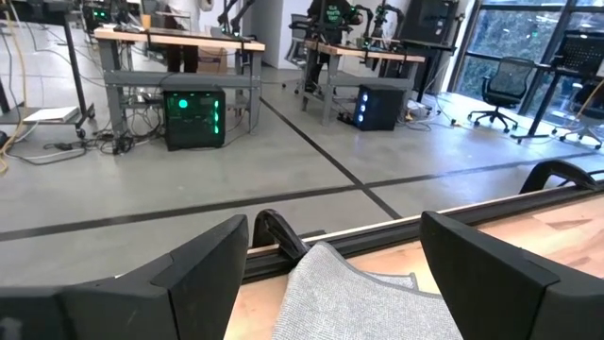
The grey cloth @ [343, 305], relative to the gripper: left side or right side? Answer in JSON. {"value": "right"}
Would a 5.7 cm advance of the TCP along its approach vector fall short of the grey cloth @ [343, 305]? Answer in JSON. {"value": true}
